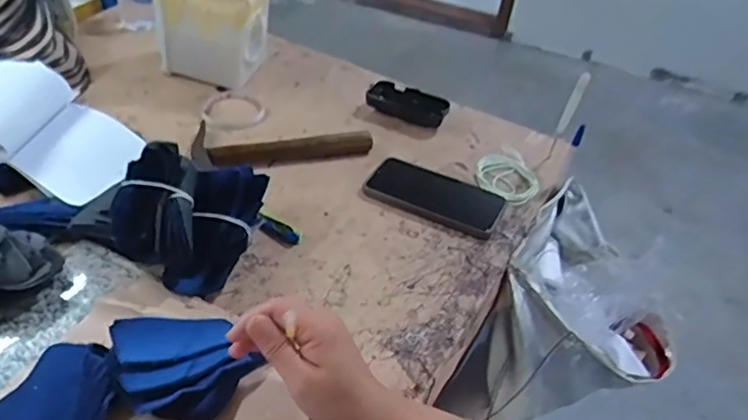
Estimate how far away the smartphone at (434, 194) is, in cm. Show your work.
Opposite edges: (373, 172), (497, 220)
True size parallel to the image plane ≈ 15.7 cm
Size in pixels = sqrt((497 - 373)^2 + (220 - 172)^2) = 133 px
Focal length ≈ 580 px
Depth = focal length * true size / size in pixels = 580 * 15.7 / 133 = 68.5 cm
